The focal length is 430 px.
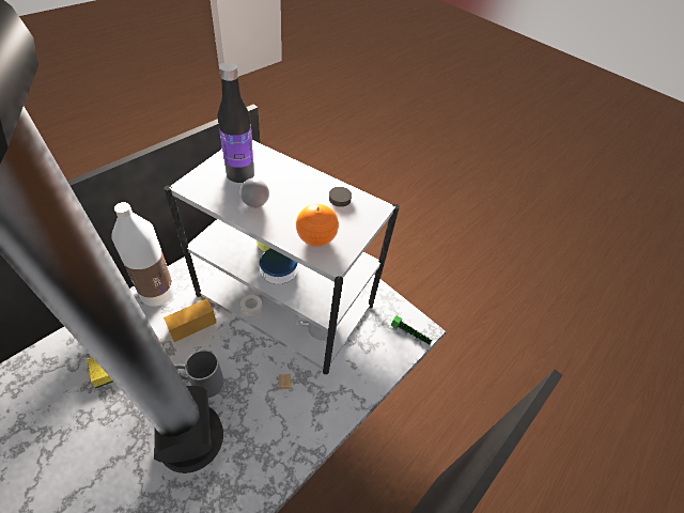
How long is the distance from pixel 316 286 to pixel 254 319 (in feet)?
0.774

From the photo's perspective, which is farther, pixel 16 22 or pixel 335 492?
pixel 335 492

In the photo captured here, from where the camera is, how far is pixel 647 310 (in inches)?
92.81

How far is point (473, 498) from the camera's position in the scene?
76.3 cm

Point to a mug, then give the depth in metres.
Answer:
[201,369], 0.992 metres

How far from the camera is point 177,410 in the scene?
28.01 inches

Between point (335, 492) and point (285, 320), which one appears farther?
point (335, 492)

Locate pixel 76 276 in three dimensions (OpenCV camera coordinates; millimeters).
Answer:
(-257, 19, 412)

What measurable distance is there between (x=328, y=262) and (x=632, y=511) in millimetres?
1804

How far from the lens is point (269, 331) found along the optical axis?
3.519 ft

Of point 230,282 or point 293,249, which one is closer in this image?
point 293,249

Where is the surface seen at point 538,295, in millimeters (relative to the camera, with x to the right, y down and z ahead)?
(1083, 215, 2355)

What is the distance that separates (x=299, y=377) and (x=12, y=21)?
857 mm

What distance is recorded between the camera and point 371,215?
858mm

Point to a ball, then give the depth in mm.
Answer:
(254, 192), 800 mm

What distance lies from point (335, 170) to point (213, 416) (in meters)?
2.194

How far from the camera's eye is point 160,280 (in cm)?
105.1

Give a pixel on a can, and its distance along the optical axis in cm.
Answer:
(277,267), 93.4 cm

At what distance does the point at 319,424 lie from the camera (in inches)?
37.49

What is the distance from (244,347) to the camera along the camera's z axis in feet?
3.460
